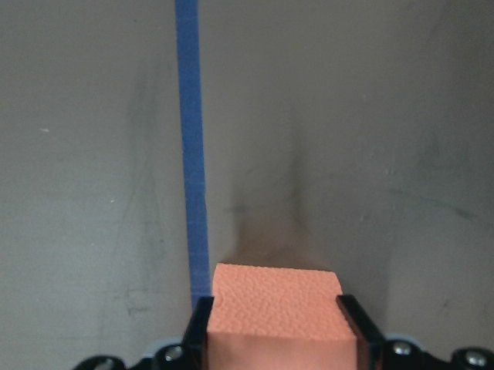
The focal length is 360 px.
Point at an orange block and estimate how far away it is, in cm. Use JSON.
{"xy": [276, 319], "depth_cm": 13.8}
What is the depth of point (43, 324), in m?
0.185
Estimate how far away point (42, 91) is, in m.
0.165
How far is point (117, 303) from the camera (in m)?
0.183
